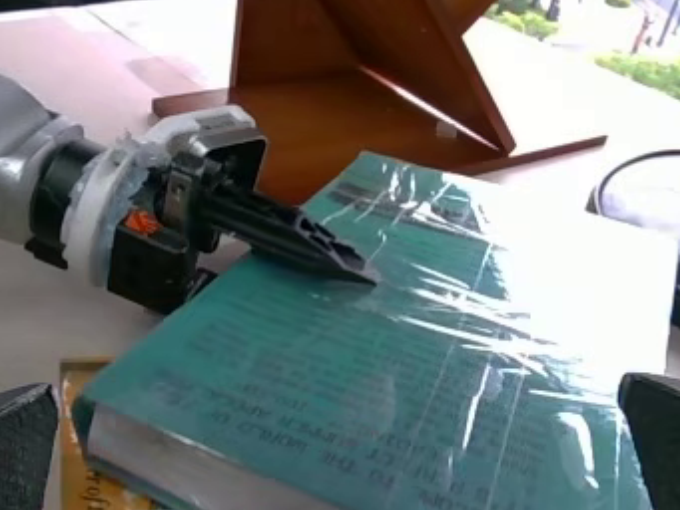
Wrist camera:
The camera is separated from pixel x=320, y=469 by 22 centimetres.
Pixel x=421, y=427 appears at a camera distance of 24 centimetres.
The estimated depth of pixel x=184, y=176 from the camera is 30 centimetres.
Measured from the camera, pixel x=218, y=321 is 27 centimetres away.
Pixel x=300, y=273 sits 31 centimetres from the camera.
